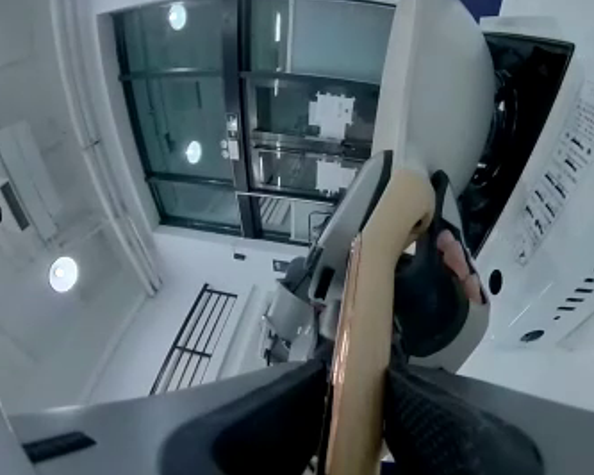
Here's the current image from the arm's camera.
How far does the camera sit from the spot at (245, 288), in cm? The spot at (245, 288) sits about 514.3 centimeters away.
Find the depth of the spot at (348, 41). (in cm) Estimated at 247.6 centimeters.
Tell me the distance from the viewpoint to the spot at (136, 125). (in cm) It's roughly 380.9 centimeters from the lens.
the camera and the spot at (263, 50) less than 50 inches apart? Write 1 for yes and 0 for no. 0
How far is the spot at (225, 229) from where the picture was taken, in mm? It's about 4782 millimeters away.
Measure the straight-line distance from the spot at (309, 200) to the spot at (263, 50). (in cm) 201.7 centimeters or so.
